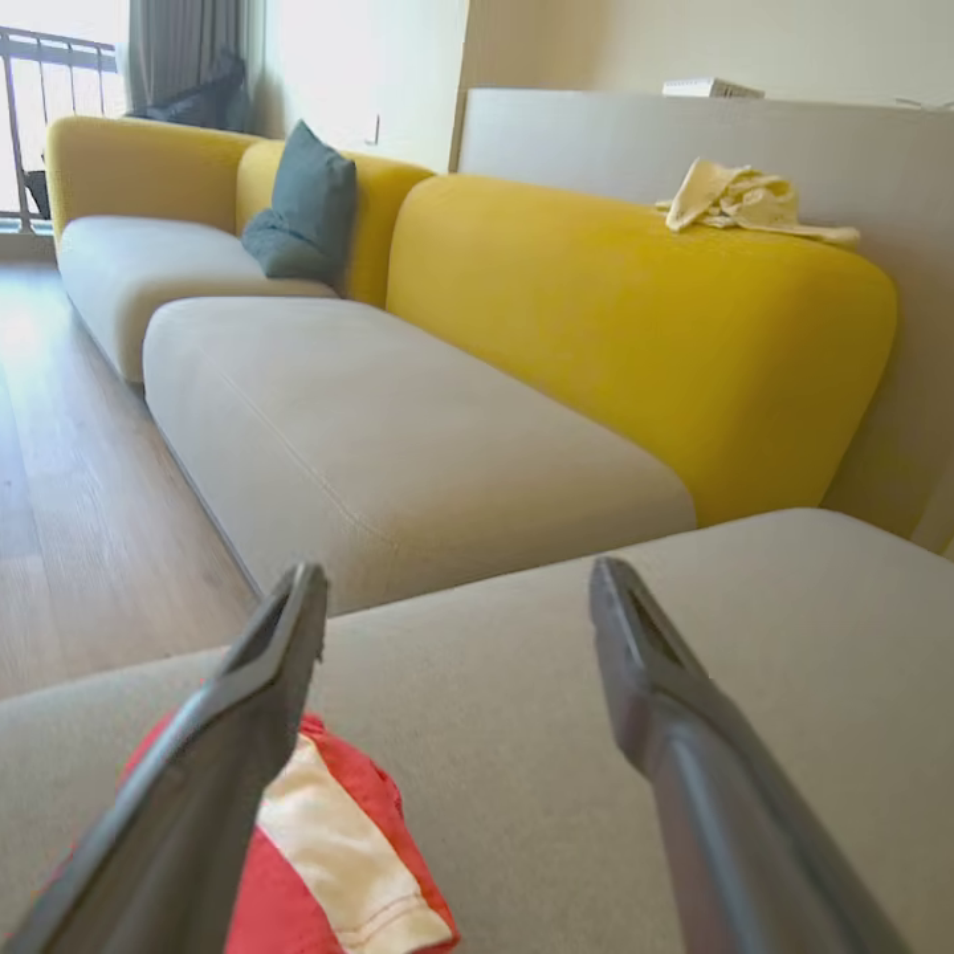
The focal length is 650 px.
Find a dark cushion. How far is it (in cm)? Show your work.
Location: (298, 233)
Edges: (281, 278), (340, 155)
Size in pixels = √((340 − 281)² + (278 − 155)²) = 136 px
True size ≈ 31.2 cm
Depth = focal length × true size / size in pixels = 650 × 31.2 / 136 = 149.1 cm
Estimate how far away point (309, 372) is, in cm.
101.4
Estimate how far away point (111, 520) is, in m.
1.19
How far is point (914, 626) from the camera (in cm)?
60.6
